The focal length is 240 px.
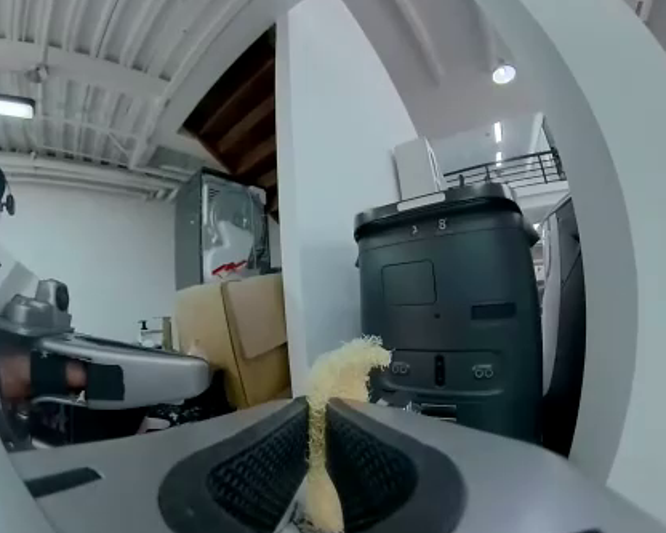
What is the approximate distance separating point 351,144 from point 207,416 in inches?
58.99

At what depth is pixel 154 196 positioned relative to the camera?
9.624 feet

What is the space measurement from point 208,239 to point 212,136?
4.677 ft

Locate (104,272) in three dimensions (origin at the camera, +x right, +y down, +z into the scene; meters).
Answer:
(-2.818, 0.040, 2.289)

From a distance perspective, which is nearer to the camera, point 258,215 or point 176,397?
point 176,397

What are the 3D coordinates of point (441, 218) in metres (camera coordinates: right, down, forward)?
(0.310, -0.139, 0.664)

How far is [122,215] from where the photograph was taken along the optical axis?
2.580 m

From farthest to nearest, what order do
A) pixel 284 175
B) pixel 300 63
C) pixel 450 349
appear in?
pixel 300 63 → pixel 284 175 → pixel 450 349

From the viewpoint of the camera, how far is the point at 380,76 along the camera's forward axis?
2.379m

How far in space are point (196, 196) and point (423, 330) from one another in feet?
5.537

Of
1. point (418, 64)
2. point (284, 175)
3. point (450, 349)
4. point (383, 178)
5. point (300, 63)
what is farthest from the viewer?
point (418, 64)

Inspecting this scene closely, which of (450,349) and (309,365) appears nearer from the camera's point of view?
(450,349)

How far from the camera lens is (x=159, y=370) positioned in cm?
10.8

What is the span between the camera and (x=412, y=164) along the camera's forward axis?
6.181 ft

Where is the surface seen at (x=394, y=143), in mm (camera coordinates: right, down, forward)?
(591, -1173, 2158)

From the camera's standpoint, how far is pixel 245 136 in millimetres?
2138

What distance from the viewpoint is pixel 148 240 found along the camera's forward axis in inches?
111.96

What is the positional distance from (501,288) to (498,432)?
0.399 meters

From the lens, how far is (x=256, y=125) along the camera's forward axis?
2005 mm

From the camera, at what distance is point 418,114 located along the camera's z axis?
3978mm

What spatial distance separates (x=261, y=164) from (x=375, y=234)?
6.817 ft

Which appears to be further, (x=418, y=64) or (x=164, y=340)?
(x=418, y=64)

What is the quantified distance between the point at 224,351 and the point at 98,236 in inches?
121.47
